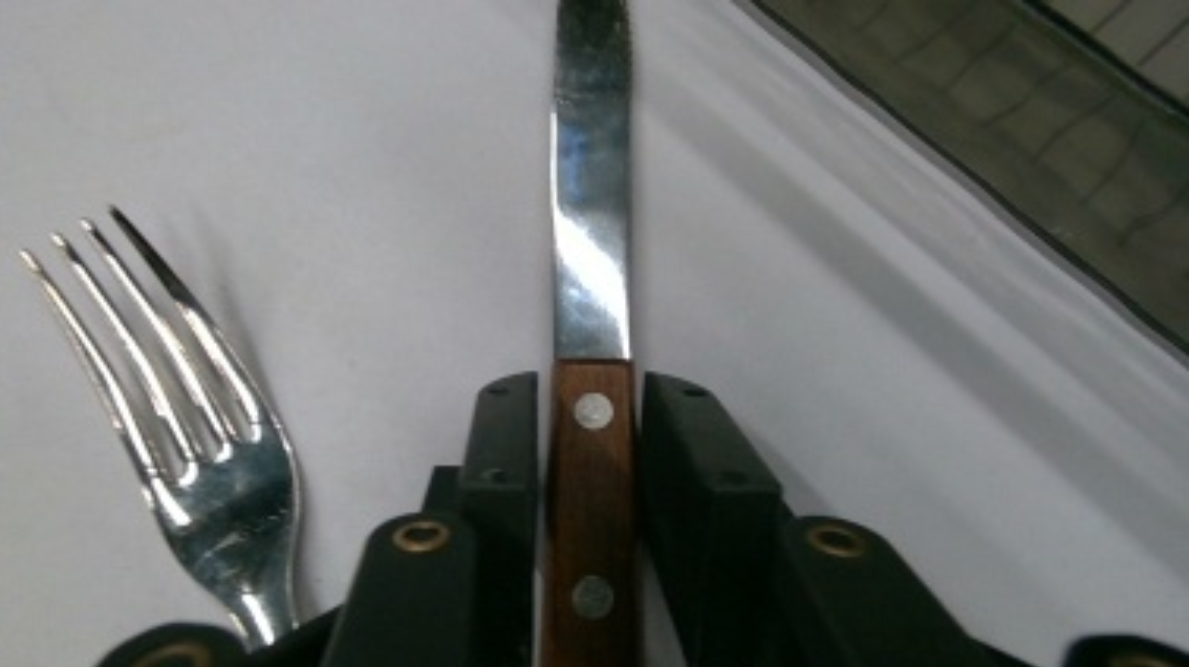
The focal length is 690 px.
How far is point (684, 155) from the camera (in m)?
0.127
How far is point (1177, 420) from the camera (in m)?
0.109
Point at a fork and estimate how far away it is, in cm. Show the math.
Location: (206, 445)
Opposite edges: (130, 455), (256, 390)
Span in the image = √((256 - 130)² + (455 - 390)²) = 142 px
Actual span ≈ 2.3 cm
Distance = focal length × actual span / span in the image = 690 × 2.3 / 142 = 11.2 cm
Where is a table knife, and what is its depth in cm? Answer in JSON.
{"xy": [592, 621], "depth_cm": 7.9}
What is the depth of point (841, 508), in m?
0.107
